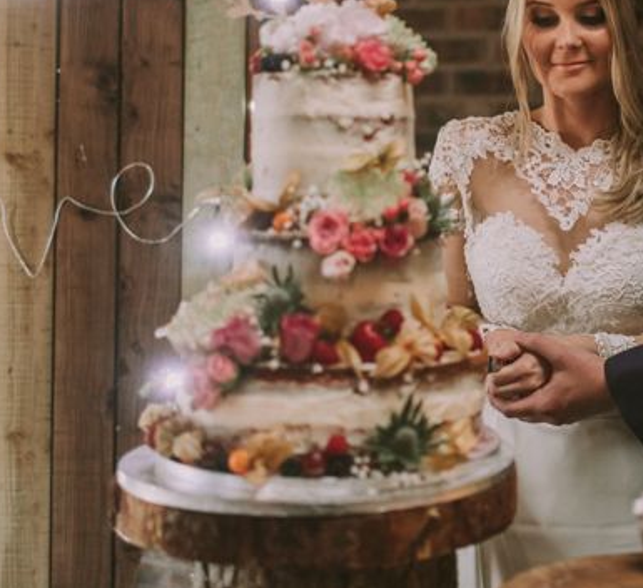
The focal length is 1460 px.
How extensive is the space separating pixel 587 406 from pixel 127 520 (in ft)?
3.00

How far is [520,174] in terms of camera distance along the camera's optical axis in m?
3.40

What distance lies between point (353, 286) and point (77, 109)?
1.17 m

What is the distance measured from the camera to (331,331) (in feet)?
8.03

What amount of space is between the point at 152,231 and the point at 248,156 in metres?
0.86

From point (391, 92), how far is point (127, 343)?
1.16 meters

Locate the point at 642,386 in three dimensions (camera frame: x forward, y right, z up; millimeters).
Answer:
(2606, 574, -166)

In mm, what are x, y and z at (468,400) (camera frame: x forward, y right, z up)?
(2572, 259, -186)

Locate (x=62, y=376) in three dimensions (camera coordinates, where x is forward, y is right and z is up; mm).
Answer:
(3432, -601, -191)

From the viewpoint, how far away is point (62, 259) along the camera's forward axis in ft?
11.2

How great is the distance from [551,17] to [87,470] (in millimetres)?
1500

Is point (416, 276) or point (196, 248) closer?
point (416, 276)

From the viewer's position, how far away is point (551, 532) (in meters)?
3.25

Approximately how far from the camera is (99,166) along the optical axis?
11.2ft

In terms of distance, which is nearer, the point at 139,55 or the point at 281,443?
the point at 281,443

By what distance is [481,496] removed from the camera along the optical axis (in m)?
2.43

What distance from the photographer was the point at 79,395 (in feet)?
11.3

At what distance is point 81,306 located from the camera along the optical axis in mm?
3423

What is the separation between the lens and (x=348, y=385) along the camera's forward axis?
2404 millimetres

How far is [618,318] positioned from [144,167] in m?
1.15

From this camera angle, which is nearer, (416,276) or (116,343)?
(416,276)
